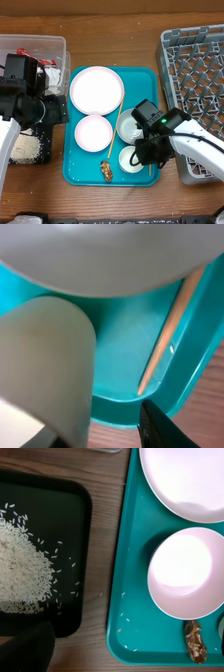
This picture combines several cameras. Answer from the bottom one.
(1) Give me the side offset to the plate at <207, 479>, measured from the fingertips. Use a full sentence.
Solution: To be in line with the plate at <207, 479>, the fingertips should slide 9.3 cm right.
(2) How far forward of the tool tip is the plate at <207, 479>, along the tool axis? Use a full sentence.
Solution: Ignoring sideways offset, the plate at <207, 479> is ahead of the fingertips along the gripper's axis by 22.5 cm.
